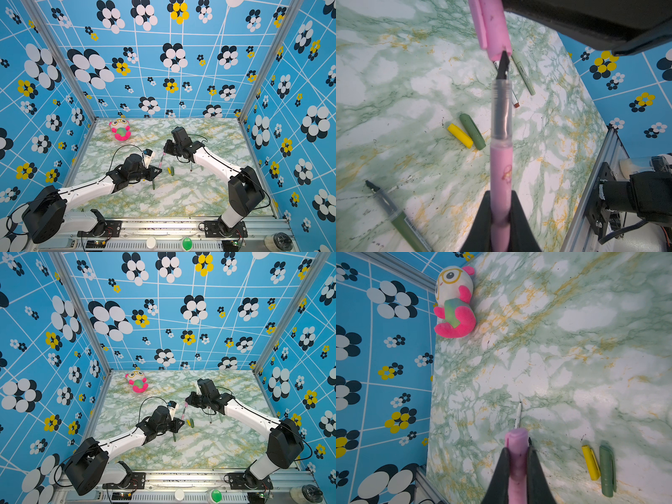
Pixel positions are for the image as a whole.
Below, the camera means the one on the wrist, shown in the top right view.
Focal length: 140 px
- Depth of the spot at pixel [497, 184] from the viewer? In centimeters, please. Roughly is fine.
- 7 centimeters
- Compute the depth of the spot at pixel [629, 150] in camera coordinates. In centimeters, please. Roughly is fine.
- 59 centimeters
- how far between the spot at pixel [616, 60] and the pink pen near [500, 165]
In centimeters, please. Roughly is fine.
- 64 centimeters
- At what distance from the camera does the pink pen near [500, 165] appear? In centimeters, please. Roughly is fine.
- 7 centimeters
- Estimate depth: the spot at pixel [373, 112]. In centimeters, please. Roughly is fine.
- 15 centimeters
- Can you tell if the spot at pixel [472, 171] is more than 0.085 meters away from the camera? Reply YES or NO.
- YES
